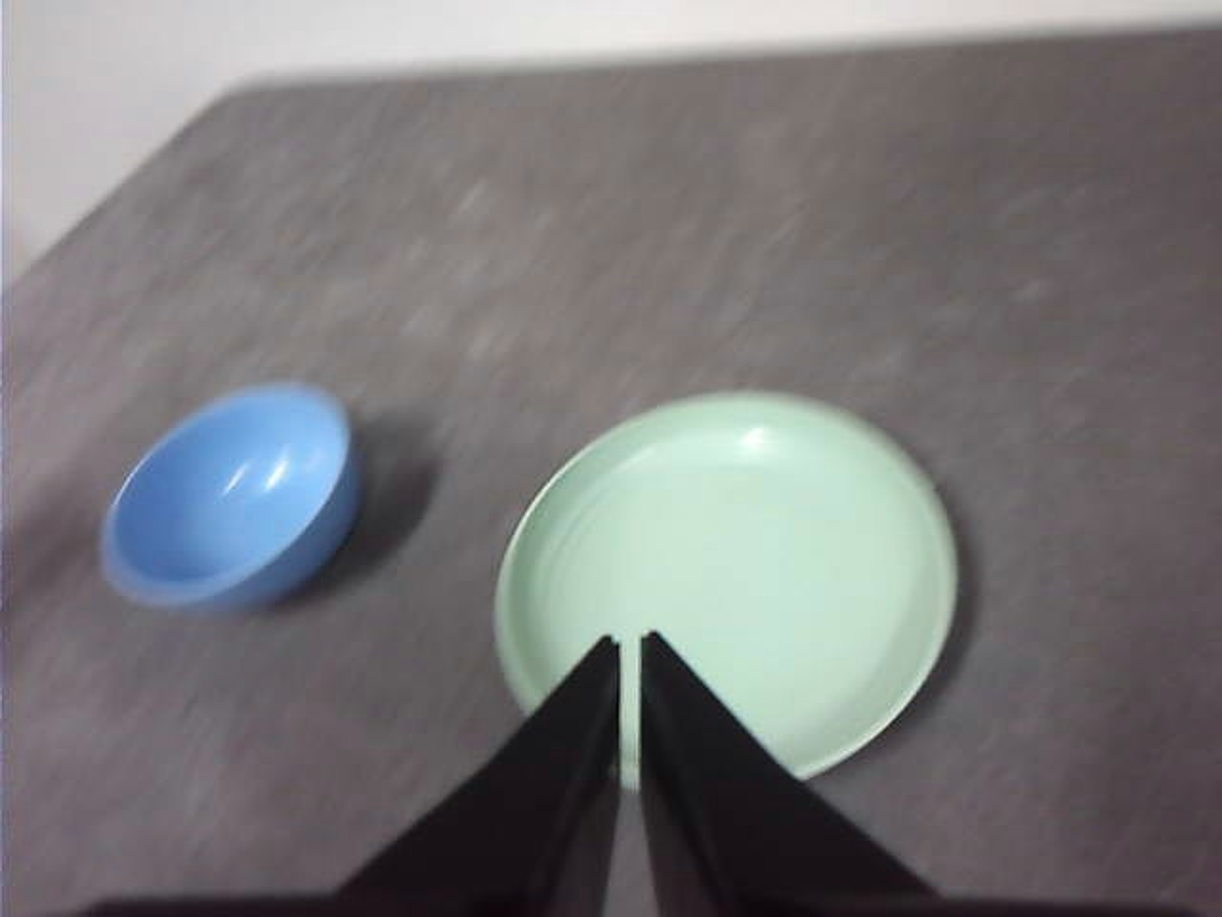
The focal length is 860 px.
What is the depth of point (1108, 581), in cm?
35.6
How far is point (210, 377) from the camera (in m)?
0.612
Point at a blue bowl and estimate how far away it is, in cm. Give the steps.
Location: (235, 497)
Edges: (115, 496), (359, 496)
Span in pixels = 359 - 115 = 244 px
True span ≈ 13.6 cm
Distance = focal length * true span / span in pixels = 860 * 13.6 / 244 = 47.9 cm
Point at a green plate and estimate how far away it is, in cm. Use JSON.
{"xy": [736, 575], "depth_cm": 39.8}
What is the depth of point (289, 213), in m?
0.732
